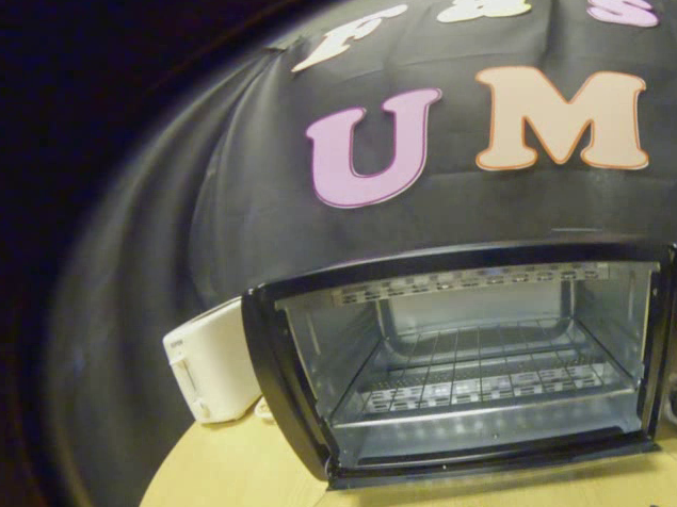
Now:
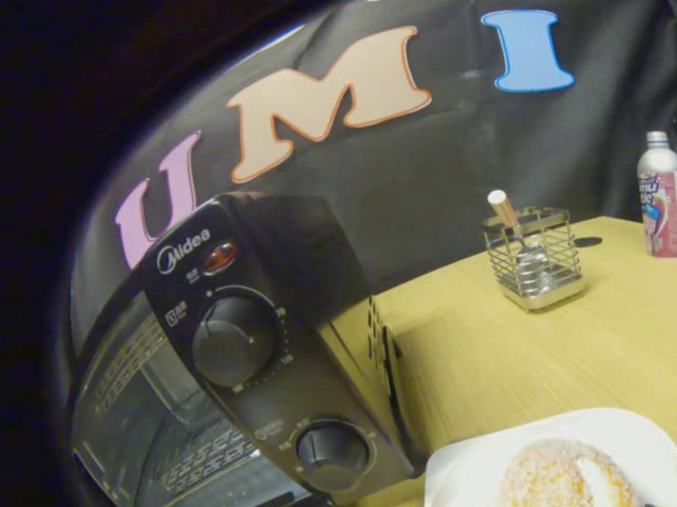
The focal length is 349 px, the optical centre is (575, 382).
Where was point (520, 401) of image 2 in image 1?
out of view
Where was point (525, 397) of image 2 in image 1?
out of view
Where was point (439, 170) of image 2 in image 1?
[641, 229]
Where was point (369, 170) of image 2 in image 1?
[591, 208]
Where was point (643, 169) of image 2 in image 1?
out of view
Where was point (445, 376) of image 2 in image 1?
hidden
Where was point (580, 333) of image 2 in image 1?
out of view
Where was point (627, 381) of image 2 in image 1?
out of view
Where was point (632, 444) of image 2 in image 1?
out of view
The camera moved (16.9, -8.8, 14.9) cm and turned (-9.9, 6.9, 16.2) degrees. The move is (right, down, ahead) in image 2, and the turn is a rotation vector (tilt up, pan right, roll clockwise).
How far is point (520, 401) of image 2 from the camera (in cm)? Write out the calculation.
In image 1: out of view, so can't triangulate
Estimated depth ~ 24.0 cm
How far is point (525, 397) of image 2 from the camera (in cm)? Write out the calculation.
In image 1: out of view, so can't triangulate
Estimated depth ~ 24.2 cm
